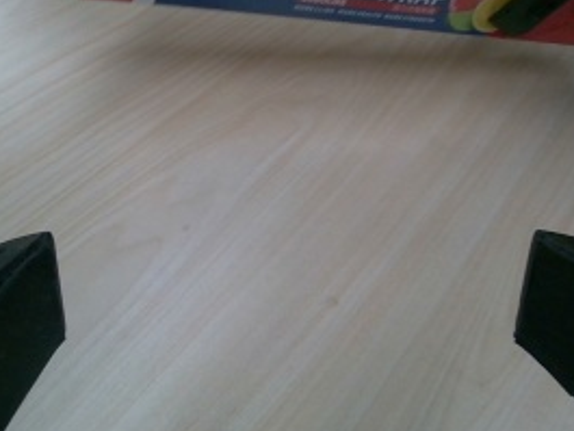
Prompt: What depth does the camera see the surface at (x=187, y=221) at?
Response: approximately 0.245 m

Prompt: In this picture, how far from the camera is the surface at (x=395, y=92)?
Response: approximately 0.323 m

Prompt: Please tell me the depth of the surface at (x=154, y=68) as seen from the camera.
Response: approximately 0.288 m

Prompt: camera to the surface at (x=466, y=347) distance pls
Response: approximately 0.246 m

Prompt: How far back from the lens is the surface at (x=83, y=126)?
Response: approximately 0.257 m

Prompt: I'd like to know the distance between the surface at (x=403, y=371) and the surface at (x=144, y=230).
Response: approximately 0.146 m

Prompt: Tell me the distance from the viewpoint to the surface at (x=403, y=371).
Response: approximately 0.233 m

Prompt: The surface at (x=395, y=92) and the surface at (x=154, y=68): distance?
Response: approximately 0.159 m

